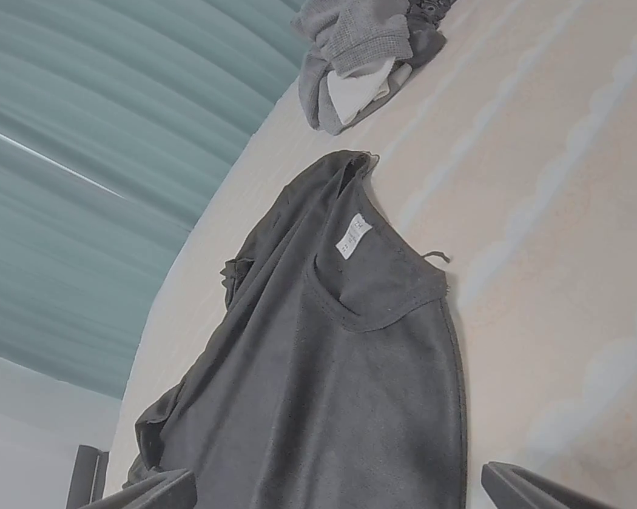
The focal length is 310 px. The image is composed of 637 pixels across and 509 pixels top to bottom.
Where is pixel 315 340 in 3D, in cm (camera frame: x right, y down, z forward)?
(-0.2, 5.6, 20.0)

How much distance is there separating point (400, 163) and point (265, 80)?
141.4cm

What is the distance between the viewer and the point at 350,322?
187 mm

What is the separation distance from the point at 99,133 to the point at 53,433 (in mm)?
1992

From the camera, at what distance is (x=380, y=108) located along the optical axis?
33.0cm

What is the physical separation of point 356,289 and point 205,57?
59.92 inches

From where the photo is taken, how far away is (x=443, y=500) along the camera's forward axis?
0.090 m

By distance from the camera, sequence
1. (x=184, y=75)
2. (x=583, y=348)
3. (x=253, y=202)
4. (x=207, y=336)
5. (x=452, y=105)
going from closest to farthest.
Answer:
(x=583, y=348) < (x=452, y=105) < (x=207, y=336) < (x=253, y=202) < (x=184, y=75)

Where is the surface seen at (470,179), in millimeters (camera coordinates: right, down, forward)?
(86, -45, 170)

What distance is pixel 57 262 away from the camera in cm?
153.0

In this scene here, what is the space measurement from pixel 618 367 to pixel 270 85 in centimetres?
161.2

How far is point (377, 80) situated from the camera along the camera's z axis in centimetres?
30.9

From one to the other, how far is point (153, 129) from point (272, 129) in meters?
0.871

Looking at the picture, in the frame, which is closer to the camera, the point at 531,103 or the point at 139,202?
the point at 531,103

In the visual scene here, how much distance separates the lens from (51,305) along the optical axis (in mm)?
1633

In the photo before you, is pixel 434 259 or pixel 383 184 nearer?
pixel 434 259

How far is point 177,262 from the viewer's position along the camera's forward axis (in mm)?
1299

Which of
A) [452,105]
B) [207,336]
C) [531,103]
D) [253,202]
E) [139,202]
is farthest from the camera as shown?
[139,202]

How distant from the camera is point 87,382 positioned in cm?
197.3

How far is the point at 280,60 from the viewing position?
1.373 meters

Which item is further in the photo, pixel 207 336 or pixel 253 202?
pixel 253 202

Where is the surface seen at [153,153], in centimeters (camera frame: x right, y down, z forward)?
(-79.2, -51.1, 143.4)

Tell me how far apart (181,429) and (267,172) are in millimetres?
471
